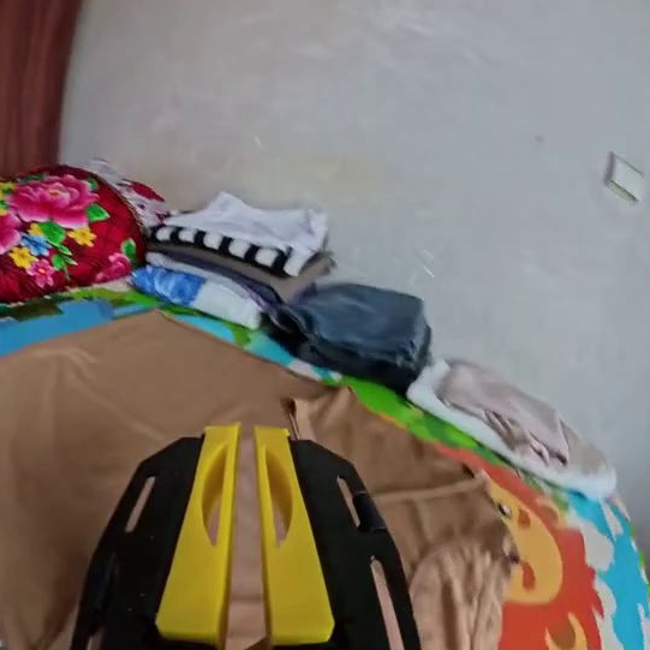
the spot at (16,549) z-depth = 21 centimeters
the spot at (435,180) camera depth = 113 centimeters
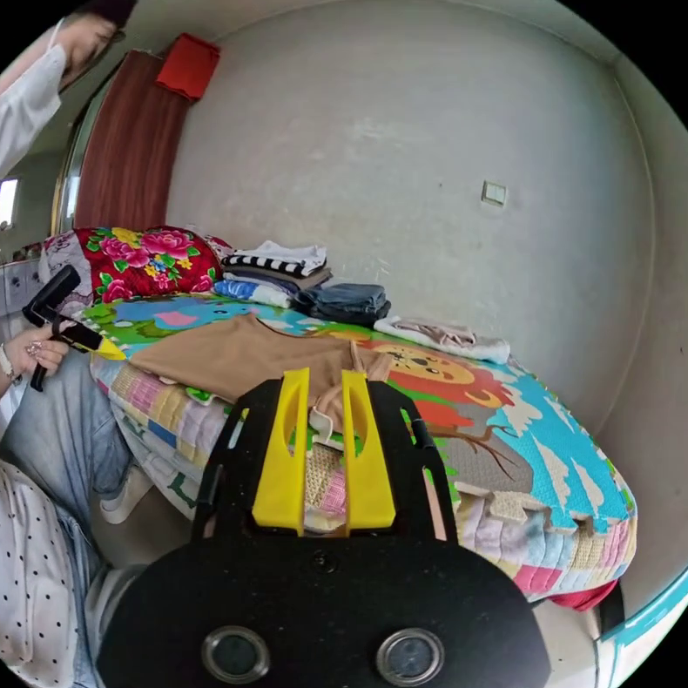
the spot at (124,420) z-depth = 47 centimeters
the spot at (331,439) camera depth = 32 centimeters
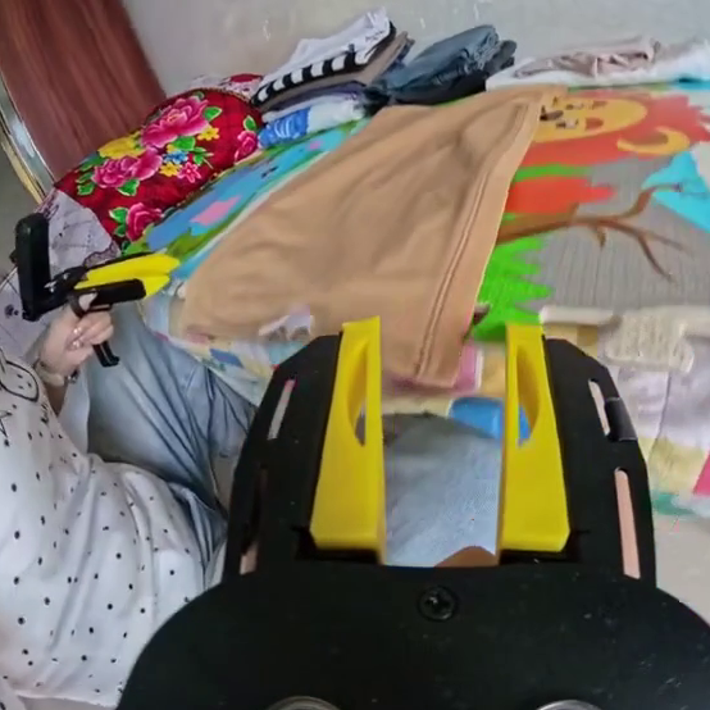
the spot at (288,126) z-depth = 122 centimeters
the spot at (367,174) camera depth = 56 centimeters
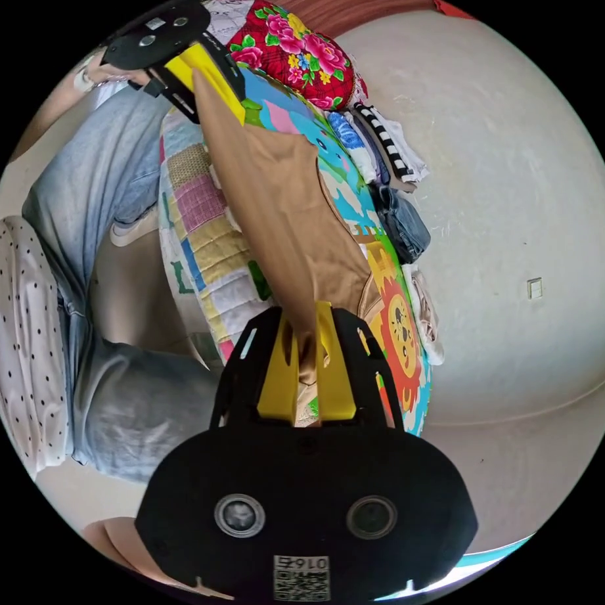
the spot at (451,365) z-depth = 123 centimeters
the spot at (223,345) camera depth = 29 centimeters
